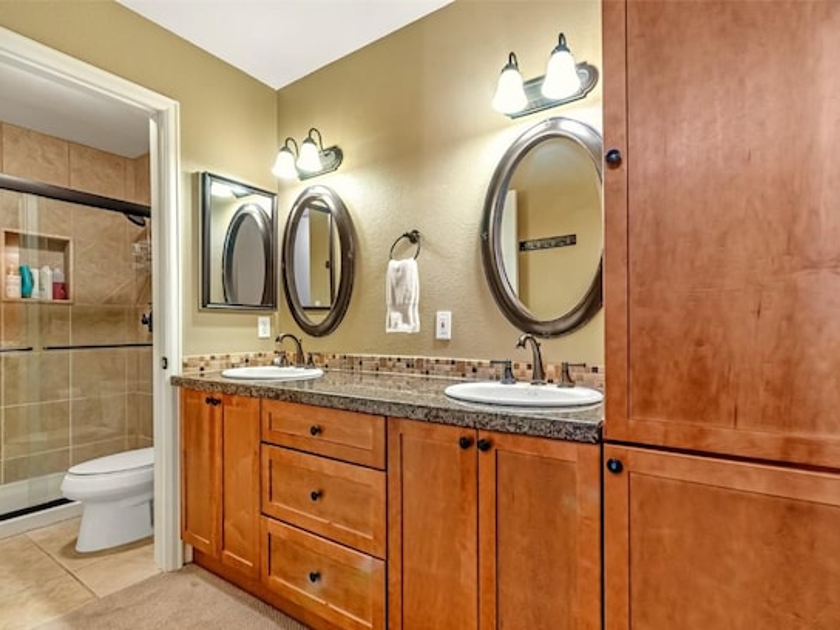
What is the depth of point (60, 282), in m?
2.957
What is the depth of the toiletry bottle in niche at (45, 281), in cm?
288.9
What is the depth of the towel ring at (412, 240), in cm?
206.2
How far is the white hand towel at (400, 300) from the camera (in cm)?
196.9
